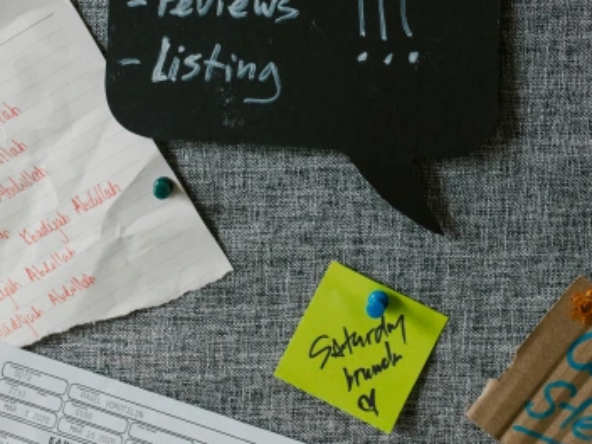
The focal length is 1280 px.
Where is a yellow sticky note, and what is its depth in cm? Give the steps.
Pixel: (360, 348)
Opposite edges: (293, 335), (426, 362)
Size in the image = √((426 − 293)² + (362 − 335)²) = 136 px
True size ≈ 5.8 cm
Distance = focal length × true size / size in the image = 1280 × 5.8 / 136 = 54.6 cm
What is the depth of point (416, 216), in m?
0.543
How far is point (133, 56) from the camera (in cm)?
54.6
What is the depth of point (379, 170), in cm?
54.2
